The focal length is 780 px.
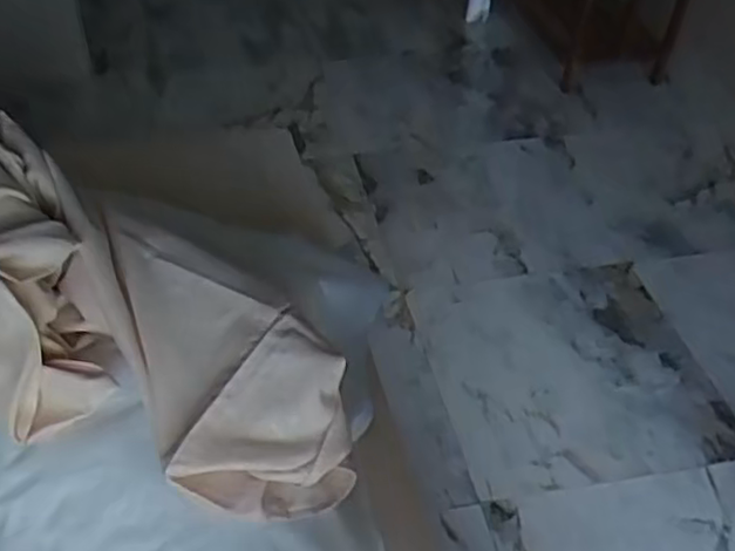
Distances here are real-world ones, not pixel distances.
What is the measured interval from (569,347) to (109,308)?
113.6 cm

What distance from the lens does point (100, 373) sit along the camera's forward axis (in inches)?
21.39

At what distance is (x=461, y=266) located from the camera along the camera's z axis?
1.75 meters

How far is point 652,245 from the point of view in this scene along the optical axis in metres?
1.84

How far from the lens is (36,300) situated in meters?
0.55

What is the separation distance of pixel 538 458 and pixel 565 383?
0.602 feet

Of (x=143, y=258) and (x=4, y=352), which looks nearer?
(x=4, y=352)

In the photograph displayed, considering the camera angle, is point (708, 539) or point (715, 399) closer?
point (708, 539)

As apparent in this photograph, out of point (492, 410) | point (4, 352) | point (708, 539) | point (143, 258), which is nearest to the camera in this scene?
point (4, 352)

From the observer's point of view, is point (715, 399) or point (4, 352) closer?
point (4, 352)

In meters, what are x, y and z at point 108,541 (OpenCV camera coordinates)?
(-0.172, 0.176, 0.512)

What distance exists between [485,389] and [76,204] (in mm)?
975

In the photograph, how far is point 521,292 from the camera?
1666 millimetres

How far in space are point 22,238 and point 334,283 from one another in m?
0.30

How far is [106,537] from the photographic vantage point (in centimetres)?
51.2

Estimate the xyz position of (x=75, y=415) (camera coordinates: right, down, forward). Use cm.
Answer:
(-20.4, 9.8, 54.0)

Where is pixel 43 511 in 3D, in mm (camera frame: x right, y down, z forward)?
(-220, 160, 522)

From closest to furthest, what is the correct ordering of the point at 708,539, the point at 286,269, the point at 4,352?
the point at 4,352, the point at 286,269, the point at 708,539

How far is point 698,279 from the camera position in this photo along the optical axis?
1709 millimetres

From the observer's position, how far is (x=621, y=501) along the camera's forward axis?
1.28 metres

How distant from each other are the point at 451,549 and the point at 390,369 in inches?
13.52

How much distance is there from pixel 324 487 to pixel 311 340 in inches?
4.19

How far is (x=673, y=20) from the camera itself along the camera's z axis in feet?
7.32
